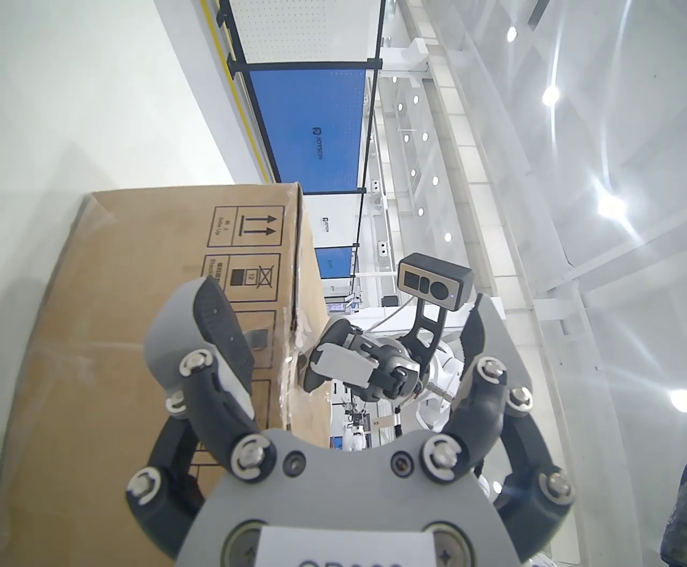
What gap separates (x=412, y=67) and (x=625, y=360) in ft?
24.79

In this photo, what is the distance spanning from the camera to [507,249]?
5229 millimetres

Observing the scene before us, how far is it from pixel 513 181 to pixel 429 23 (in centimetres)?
511.0

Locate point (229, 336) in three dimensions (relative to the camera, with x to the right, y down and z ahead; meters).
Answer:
(-0.043, 0.019, 0.092)

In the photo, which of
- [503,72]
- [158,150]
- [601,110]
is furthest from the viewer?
[503,72]

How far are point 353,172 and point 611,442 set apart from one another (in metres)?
5.58

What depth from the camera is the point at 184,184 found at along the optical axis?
1.021 ft

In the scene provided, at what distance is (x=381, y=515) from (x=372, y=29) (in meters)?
2.49

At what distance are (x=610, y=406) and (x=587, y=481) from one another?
1.45m

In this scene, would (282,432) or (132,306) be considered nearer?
(282,432)

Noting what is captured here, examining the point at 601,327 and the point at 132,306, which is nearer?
the point at 132,306

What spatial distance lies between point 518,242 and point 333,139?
4.52 m

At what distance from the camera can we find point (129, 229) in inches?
6.62

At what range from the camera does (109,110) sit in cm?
19.9

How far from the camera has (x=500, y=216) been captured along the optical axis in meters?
5.40

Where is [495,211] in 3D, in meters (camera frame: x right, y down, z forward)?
(3.115, -1.551, 5.417)

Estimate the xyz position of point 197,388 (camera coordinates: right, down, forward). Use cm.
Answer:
(-4.1, 2.8, 6.8)

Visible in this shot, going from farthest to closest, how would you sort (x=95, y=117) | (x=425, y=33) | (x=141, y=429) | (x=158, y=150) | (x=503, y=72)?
(x=425, y=33)
(x=503, y=72)
(x=158, y=150)
(x=95, y=117)
(x=141, y=429)

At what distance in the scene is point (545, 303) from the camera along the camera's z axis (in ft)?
15.21

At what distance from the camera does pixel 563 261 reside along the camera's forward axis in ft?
14.15

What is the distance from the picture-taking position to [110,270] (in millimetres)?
156

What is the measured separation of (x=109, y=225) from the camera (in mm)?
169

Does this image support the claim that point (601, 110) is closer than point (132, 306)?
No
